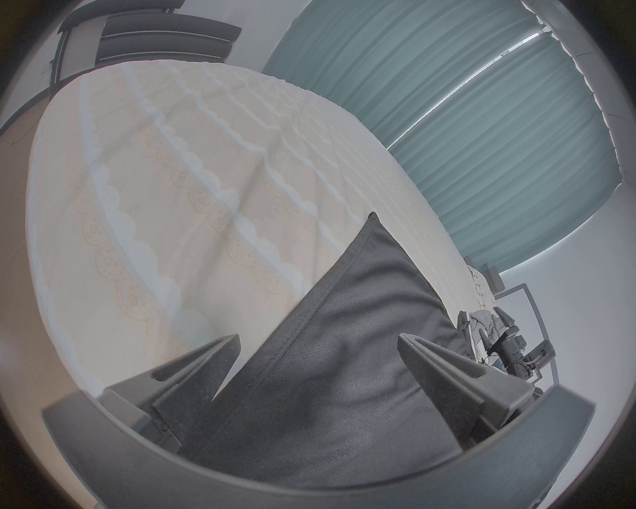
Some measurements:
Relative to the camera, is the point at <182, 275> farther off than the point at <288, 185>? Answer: nope
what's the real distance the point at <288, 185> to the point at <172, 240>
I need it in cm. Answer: Roughly 13.2 centimetres in a straight line.
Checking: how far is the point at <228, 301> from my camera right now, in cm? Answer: It's about 10.1 centimetres away.
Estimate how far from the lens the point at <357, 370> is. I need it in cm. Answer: It's about 12.9 centimetres away.
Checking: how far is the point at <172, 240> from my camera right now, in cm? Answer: Close to 9.1 centimetres.
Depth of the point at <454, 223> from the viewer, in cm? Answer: Roughly 132.3 centimetres from the viewpoint.
